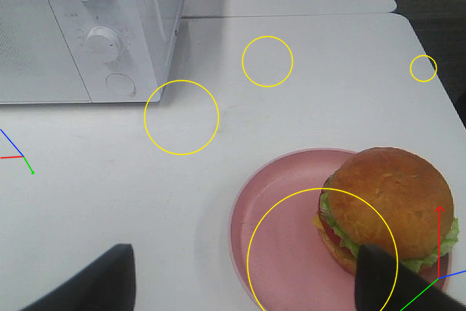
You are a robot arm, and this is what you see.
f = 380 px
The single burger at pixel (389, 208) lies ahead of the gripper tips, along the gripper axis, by 16.1 centimeters.
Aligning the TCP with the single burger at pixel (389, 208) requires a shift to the right.
